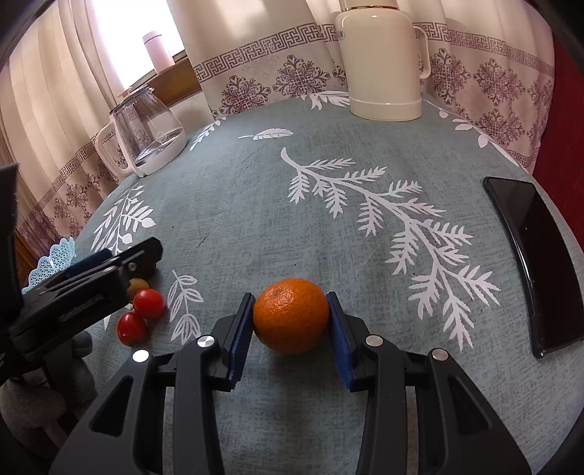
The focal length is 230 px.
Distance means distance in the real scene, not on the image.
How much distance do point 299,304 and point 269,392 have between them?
59mm

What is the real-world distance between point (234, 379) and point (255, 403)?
56 millimetres

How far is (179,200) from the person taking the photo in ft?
0.891

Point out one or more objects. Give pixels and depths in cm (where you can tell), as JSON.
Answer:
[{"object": "tangerine", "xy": [291, 316], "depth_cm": 9.4}, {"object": "cream thermos jug", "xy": [383, 62], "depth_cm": 21.7}, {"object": "black phone", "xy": [533, 256]}]

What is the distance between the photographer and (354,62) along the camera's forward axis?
24.2 centimetres

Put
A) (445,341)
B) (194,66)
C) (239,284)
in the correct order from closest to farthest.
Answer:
1. (445,341)
2. (239,284)
3. (194,66)

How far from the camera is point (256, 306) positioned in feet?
0.339

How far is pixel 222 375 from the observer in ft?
0.202

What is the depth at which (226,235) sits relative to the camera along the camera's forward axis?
198 mm

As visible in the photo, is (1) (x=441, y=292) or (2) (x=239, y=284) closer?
(1) (x=441, y=292)

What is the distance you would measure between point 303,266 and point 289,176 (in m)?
0.114

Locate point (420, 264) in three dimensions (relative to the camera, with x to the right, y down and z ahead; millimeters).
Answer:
(84, 15, 127)

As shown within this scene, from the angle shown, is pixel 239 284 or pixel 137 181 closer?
pixel 239 284

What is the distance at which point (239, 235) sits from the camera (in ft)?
0.634

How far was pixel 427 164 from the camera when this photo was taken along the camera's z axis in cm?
18.9

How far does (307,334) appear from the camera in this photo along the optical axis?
0.094 meters

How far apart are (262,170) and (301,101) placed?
27.1 centimetres

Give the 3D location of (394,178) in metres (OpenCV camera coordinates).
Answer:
(0.096, -0.057, 0.186)
